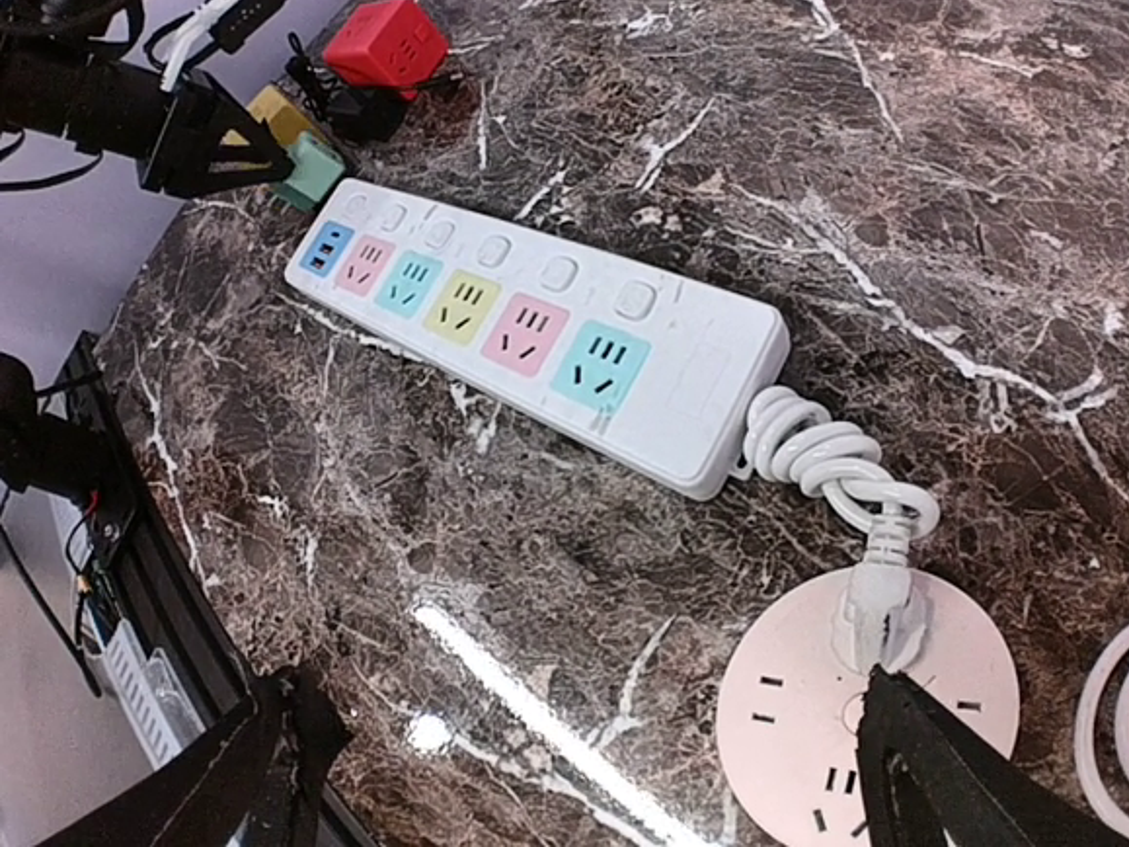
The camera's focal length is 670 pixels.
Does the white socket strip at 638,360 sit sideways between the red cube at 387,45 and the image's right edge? Yes
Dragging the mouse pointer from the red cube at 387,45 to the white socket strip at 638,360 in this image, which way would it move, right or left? Right
